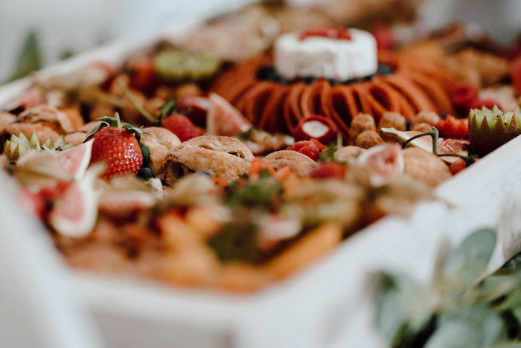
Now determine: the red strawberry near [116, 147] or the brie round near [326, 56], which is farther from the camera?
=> The brie round is the farther one.
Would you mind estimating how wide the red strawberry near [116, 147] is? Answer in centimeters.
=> Something like 3.8 centimeters.
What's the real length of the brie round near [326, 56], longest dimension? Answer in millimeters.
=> Best guess, 88 millimeters.
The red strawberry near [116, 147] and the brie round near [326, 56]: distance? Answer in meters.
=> approx 0.234 meters
